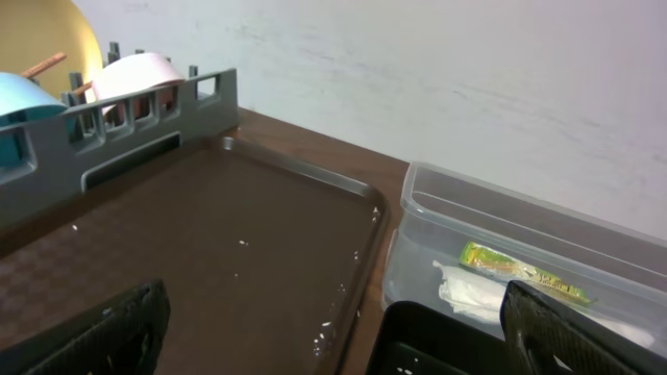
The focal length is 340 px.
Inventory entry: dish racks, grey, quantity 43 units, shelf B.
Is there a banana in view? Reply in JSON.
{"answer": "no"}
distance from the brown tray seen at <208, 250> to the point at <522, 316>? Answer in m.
Looks like 0.297 m.
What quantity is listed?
The listed quantity is 43 units.
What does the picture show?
A dark brown tray sits between a grey rack holding colourful dishes and a clear bin with a green and yellow packet in it, with dark gripper fingers at the bottom edge.
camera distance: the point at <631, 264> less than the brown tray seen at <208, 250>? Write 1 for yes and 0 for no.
0
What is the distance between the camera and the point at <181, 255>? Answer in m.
0.316 m.
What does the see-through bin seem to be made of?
It seems to be made of clear plastic.
